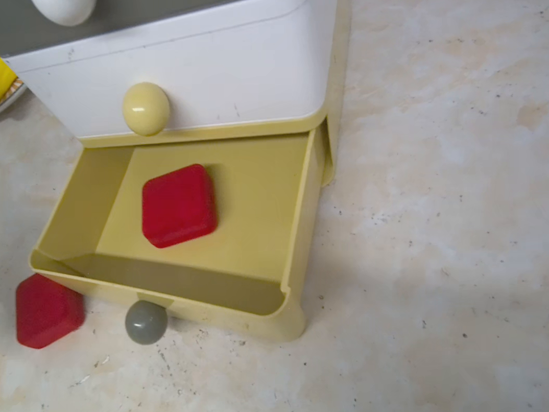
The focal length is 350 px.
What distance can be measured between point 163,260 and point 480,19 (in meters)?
0.311

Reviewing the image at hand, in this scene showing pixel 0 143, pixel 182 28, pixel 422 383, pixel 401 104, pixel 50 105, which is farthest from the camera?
pixel 0 143

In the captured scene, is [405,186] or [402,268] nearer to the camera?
[402,268]

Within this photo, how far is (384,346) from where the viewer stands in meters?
0.216

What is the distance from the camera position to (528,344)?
205 millimetres

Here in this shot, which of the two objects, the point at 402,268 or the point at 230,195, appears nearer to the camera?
the point at 402,268

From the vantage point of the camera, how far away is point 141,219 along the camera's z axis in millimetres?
269

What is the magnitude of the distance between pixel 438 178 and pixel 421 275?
6.7cm

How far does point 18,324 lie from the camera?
0.827ft

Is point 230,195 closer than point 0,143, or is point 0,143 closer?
point 230,195

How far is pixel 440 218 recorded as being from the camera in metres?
0.247

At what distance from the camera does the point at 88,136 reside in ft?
0.858

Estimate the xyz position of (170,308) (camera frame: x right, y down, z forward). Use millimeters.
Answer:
(-71, 65, 225)

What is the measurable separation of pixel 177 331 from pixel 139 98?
153mm

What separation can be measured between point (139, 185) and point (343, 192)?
0.180 meters

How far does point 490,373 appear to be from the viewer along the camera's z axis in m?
0.201

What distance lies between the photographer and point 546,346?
20.3 centimetres

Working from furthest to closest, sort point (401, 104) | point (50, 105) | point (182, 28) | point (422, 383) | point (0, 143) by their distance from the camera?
point (0, 143), point (401, 104), point (50, 105), point (422, 383), point (182, 28)

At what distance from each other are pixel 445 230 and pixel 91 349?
26.9 cm

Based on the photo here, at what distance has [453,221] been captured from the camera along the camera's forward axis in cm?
24.4

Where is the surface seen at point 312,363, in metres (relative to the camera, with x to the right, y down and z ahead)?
(0.022, 0.092, 0.219)

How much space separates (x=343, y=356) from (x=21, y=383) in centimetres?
25.7

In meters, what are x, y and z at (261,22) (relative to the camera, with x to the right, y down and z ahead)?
(-0.008, -0.081, 0.174)
